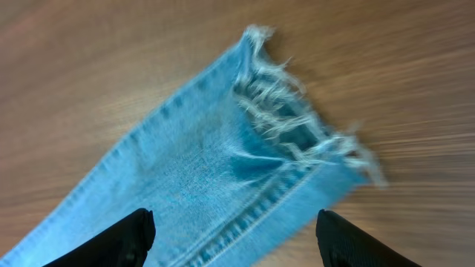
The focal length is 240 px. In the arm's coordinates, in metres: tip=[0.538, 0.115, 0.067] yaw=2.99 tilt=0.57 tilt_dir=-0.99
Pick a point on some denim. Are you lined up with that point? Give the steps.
Denim: at (233, 162)
Where the gripper would land: (281, 180)
Offset right in the picture: about -0.037 m
Offset up in the picture: about 0.011 m
Picture right, in the arm's axes = (cos(yaw), sin(yaw)) = (cos(2.99), sin(2.99)) = (-0.989, 0.151)
Picture up, in the arm's axes = (-sin(yaw), cos(yaw)) = (-0.151, -0.989)
Move = offset right * picture right + offset up * picture up = -0.037 * (-0.989, 0.151) + 0.011 * (-0.151, -0.989) = (0.035, -0.016) m
New position = tip + move = (0.538, 0.115) + (0.035, -0.016) = (0.573, 0.099) m
Length of the move = sqrt(0.035^2 + (-0.016)^2) = 0.038 m
Lined up (within 0.02 m)? 0.038 >= 0.02, so no
